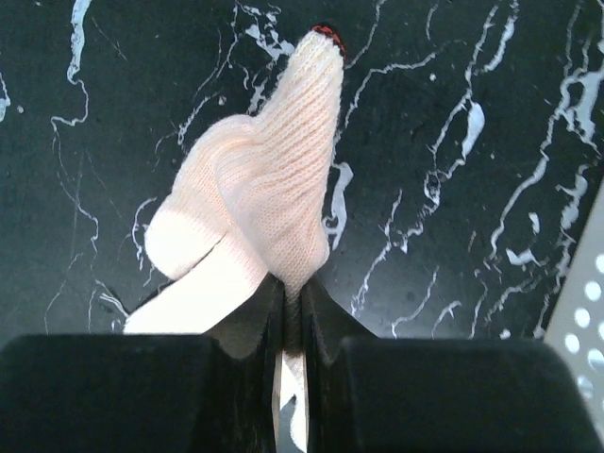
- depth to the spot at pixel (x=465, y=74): 0.18 metres.
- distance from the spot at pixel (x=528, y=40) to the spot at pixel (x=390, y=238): 0.12 metres.
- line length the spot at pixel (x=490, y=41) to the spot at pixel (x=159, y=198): 0.18 metres.
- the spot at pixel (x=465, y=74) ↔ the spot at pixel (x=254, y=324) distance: 0.17 metres.
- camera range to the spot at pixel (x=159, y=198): 0.19 metres.
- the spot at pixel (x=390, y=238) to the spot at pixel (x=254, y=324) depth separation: 0.11 metres.
